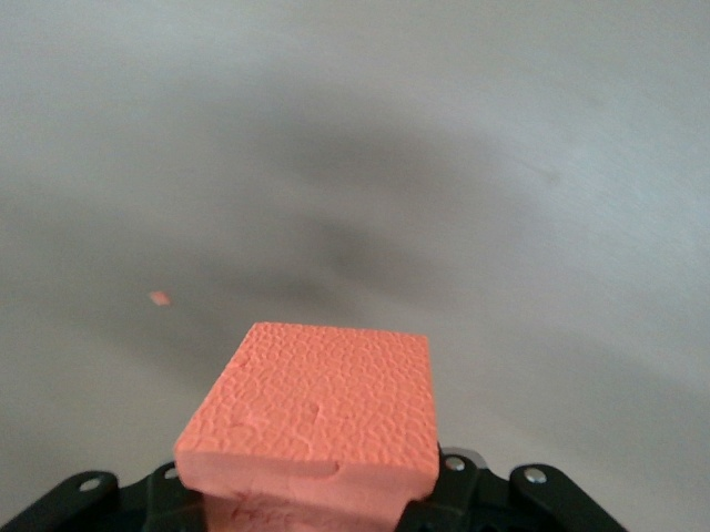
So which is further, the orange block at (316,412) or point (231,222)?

point (231,222)

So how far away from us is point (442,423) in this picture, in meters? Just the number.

0.316

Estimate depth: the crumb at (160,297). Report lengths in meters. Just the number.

0.353

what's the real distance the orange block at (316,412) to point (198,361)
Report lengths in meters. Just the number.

0.279

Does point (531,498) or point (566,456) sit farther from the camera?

point (566,456)

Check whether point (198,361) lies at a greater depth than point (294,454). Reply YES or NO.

YES

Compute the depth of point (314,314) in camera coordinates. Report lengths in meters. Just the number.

0.322

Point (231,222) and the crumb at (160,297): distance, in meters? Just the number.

0.096

